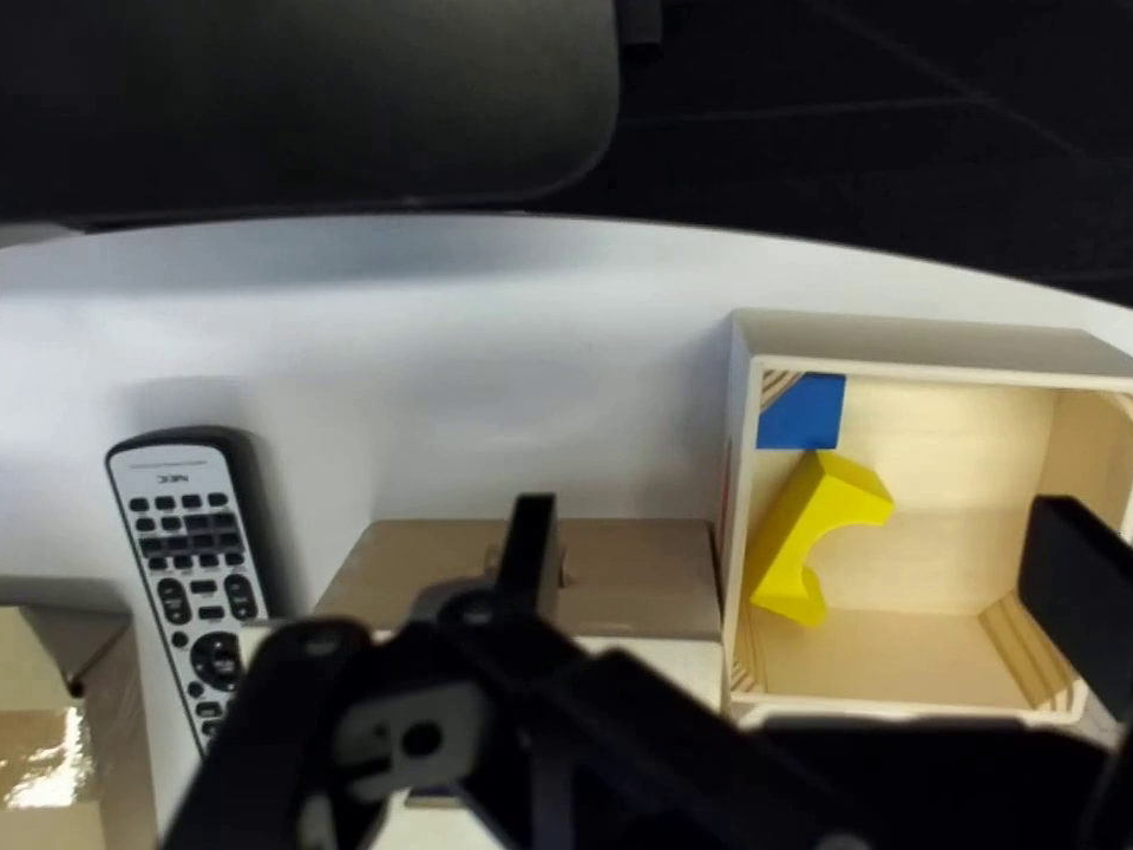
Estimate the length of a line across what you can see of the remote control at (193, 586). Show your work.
Real span ~ 5.2 cm
Opposite edges: (150, 600), (273, 563)
Apparent span = sqrt((273 - 150)**2 + (600 - 563)**2) = 128 px
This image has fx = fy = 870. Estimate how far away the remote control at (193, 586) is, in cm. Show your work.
Depth = focal length * real span / apparent span = 870 * 5.2 / 128 = 35.3 cm
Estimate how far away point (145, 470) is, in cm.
33.9
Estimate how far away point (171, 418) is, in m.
0.347
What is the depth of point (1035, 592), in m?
0.156
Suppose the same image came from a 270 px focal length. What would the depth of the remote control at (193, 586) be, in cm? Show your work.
Depth = focal length * real span / apparent span = 270 * 5.2 / 128 = 11.0 cm
